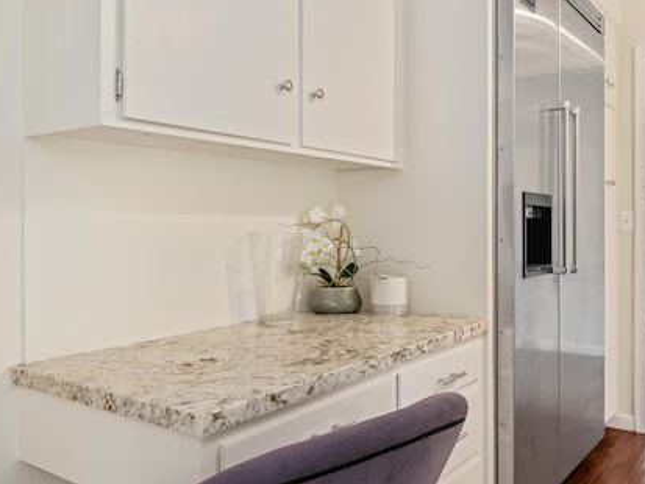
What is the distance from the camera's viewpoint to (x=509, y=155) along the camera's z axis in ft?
6.75

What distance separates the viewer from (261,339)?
1716 millimetres

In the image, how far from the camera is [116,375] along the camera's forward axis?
1.31m

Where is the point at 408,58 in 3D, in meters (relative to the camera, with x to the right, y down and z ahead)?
(0.32, -0.69, 2.22)

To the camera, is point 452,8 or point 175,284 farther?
point 452,8

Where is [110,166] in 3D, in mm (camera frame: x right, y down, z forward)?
(-561, -201, 1589)

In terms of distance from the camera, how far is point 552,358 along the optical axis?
2.38 metres

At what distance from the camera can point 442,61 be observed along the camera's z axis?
2.13 m

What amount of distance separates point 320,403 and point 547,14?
181 centimetres

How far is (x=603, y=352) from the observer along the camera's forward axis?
3.01 m

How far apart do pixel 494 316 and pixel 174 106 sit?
51.4 inches

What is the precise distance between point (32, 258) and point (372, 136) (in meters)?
1.14

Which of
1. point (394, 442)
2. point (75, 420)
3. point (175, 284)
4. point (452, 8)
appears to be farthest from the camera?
point (452, 8)

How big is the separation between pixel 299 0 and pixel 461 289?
3.58 feet

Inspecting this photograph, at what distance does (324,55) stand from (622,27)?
245cm

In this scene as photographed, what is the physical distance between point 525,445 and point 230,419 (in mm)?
1489

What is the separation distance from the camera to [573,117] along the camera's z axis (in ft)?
8.12

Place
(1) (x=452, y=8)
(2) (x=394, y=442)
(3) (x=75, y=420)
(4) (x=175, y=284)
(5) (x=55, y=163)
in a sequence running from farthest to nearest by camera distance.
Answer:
(1) (x=452, y=8) → (4) (x=175, y=284) → (5) (x=55, y=163) → (3) (x=75, y=420) → (2) (x=394, y=442)

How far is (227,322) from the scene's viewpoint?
1.94 meters

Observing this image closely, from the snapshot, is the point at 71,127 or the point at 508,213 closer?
the point at 71,127

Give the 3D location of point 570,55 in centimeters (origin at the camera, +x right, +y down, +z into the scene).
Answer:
(107, -80, 254)

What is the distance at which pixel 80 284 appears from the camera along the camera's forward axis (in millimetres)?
1532

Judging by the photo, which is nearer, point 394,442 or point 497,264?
point 394,442
